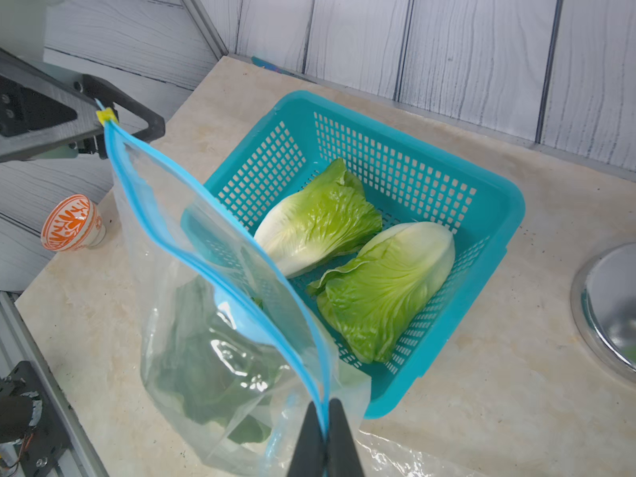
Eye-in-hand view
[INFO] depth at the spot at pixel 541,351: 10.9 inches.
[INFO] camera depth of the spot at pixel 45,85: 7.0 inches.
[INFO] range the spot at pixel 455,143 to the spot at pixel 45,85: 17.9 inches.
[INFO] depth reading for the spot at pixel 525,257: 12.6 inches.
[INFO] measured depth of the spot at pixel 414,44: 15.6 inches.
